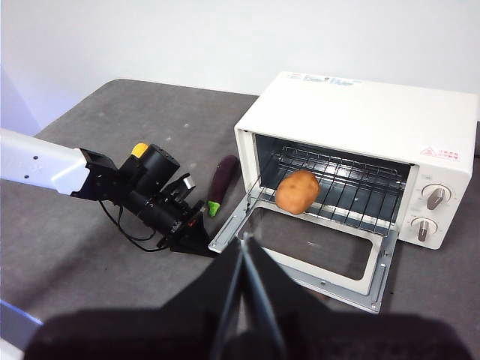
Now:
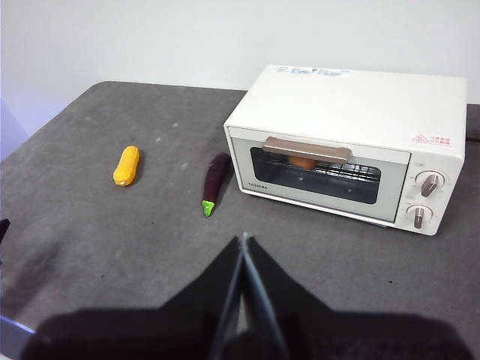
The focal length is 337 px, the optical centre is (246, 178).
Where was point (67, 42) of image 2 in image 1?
[85, 38]
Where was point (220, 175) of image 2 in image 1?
[227, 177]
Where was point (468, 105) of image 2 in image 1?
[478, 122]
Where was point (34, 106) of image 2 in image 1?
[48, 99]
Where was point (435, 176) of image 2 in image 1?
[441, 190]
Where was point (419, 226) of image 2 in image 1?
[423, 240]
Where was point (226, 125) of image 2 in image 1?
[237, 128]
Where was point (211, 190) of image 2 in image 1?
[218, 191]
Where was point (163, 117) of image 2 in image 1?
[175, 117]
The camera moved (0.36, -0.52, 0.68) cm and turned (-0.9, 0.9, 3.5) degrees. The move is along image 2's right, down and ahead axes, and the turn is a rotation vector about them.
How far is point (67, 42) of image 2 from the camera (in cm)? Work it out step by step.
Same point in image 1: (85, 38)
Lens distortion: small
Corrected for the turn = (85, 38) rotated by (0.9, -0.9, -3.5) degrees = (69, 41)
Shift in x = 69 − 67 = 2 px, too small to triangulate
Depth by eye ≈ 111.1 cm
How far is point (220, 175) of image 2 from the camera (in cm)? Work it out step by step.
Same point in image 1: (227, 177)
Lens distortion: small
Corrected for the turn = (227, 177) rotated by (0.9, -0.9, -3.5) degrees = (221, 173)
Shift in y = 173 − 175 = -2 px, too small to triangulate
Depth by eye ≈ 73.7 cm
